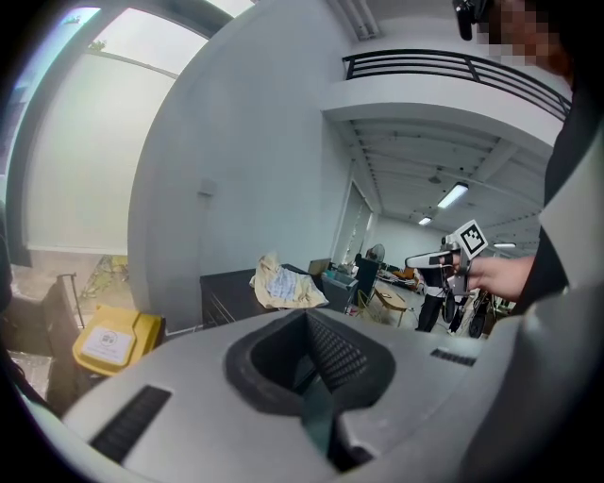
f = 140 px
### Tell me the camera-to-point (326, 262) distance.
approximately 2.176 m

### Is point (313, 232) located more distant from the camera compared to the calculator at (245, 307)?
not found

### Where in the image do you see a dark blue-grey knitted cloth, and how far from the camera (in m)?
not visible

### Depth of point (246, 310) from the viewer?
approximately 0.421 m

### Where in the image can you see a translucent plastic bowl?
not in frame

